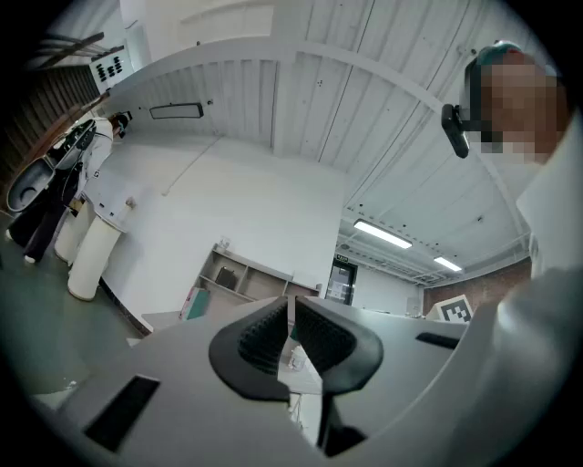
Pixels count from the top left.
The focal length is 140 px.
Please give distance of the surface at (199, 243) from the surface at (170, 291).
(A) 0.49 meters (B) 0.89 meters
(A)
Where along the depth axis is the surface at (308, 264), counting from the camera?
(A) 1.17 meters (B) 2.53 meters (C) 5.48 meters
(A)
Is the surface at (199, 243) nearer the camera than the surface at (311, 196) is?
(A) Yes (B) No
(A)
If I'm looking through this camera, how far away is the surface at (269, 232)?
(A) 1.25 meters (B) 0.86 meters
(A)
